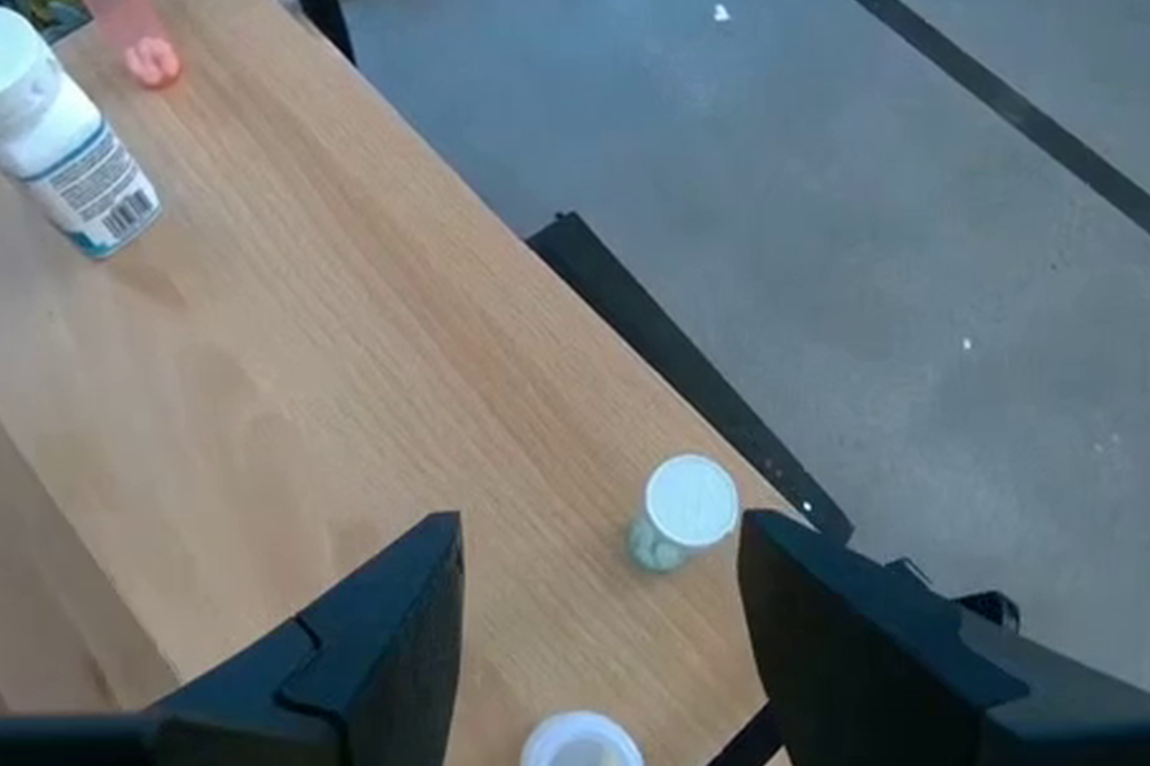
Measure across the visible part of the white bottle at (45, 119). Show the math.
Physical span ≈ 3.7 cm
Opposite edges: (0, 165), (79, 86)
Span in pixels = sqrt((79 - 0)^2 + (165 - 86)^2) = 112 px
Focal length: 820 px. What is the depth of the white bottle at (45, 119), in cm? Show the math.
Distance from the camera = focal length * physical span / span in pixels = 820 * 3.7 / 112 = 27.1 cm
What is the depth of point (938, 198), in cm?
154.5
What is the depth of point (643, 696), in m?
0.271
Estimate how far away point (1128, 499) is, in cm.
133.9
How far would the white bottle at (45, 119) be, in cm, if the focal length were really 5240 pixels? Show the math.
Distance from the camera = focal length * physical span / span in pixels = 5240 * 3.7 / 112 = 173.1 cm
